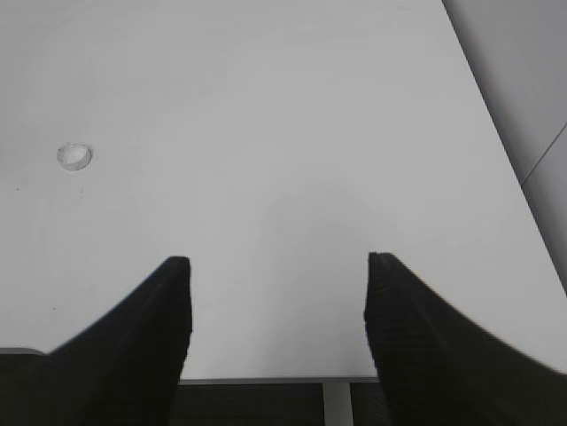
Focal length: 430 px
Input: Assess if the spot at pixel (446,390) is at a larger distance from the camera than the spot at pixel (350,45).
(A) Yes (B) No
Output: B
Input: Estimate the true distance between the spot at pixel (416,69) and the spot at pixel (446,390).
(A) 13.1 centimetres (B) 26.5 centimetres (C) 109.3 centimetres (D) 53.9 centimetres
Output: D
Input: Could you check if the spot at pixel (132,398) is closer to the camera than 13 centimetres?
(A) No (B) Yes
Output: B
